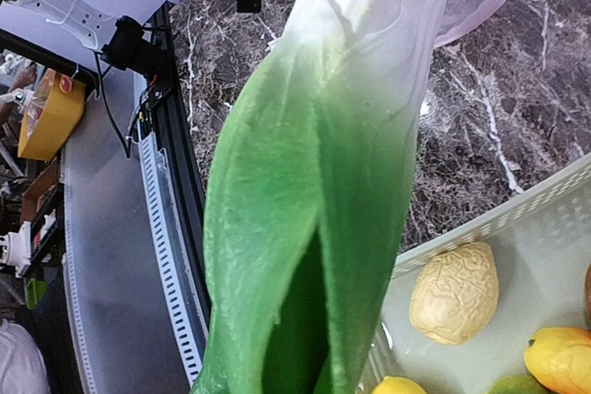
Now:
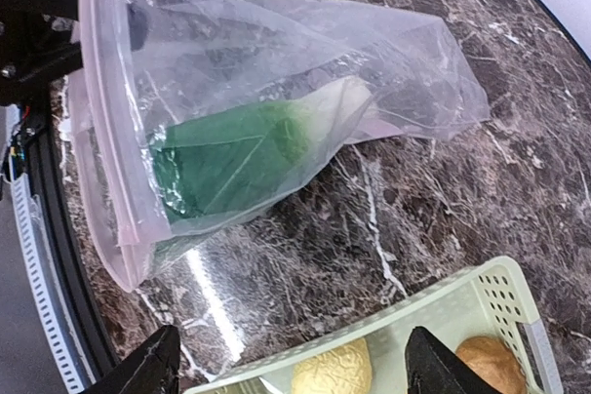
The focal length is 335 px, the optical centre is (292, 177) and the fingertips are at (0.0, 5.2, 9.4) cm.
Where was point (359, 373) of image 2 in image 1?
[485, 277]
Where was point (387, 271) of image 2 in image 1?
[512, 181]
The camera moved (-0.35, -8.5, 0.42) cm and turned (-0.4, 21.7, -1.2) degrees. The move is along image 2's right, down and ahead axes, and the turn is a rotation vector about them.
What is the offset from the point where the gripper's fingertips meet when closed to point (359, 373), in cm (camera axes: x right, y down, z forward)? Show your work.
Match in image 1: (485, 277)
Lens distortion: too large to triangulate
Depth by eye ≈ 23.0 cm
Right of the camera ≈ 5.3 cm
Down from the camera ≈ 15.5 cm
Offset = (right, down, depth) - fingertips = (5.3, 15.5, 23.0) - (0.0, 5.2, 9.4) = (5.3, 10.3, 13.6) cm
Would closing now pinch that exact spot? no
